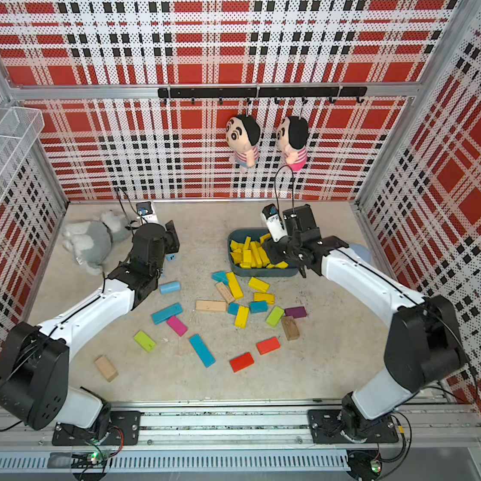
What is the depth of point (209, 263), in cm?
105.5
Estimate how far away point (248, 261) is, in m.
1.001
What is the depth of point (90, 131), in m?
1.043
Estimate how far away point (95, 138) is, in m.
1.064
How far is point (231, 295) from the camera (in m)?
0.966
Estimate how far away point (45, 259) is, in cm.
112.4
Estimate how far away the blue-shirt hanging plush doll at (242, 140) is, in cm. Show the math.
Endpoints: (242, 114), (242, 167)
Actual size ~ 16.3 cm
Size in the image = 167 - 114 = 53 px
Focal length ~ 310 px
Depth = focal length * actual size / size in the image = 310 * 16.3 / 53 = 95.3 cm
